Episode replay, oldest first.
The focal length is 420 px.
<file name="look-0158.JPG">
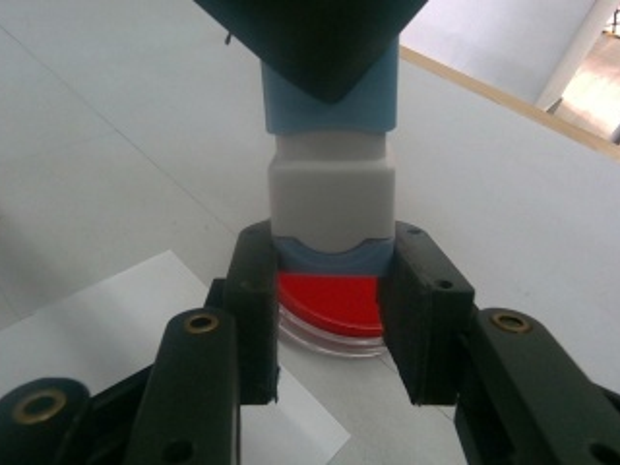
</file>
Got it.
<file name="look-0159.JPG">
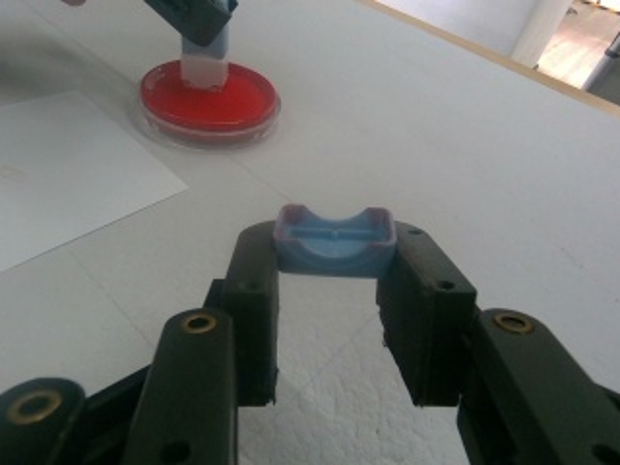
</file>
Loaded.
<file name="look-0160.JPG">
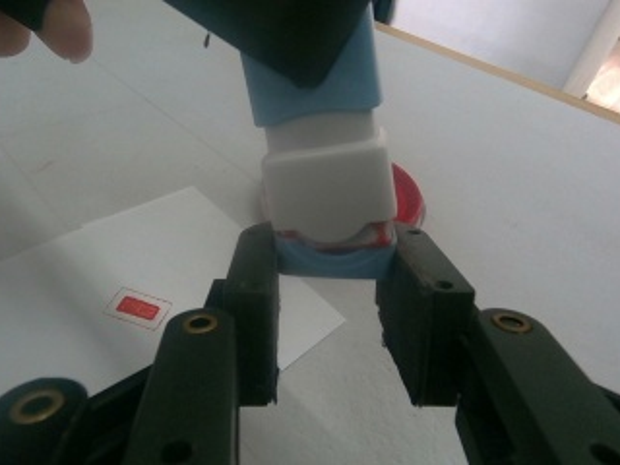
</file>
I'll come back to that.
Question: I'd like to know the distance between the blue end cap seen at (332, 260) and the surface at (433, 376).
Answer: 2.9 cm.

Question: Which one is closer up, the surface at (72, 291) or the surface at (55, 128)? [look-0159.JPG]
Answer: The surface at (72, 291).

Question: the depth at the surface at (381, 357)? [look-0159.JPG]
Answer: 15.2 cm.

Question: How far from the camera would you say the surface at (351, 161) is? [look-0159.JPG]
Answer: 23.6 cm.

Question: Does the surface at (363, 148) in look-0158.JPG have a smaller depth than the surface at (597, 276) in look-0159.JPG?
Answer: Yes.

